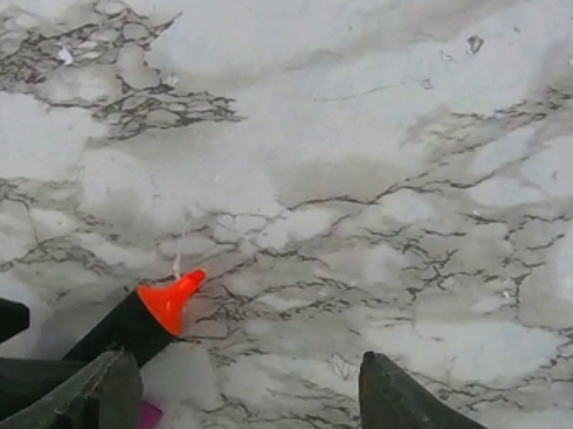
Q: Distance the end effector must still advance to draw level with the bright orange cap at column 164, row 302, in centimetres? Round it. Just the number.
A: 9
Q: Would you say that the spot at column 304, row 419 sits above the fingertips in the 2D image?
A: no
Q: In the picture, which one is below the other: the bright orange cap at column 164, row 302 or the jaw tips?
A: the jaw tips
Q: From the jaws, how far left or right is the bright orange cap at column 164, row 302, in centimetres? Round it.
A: left: 4
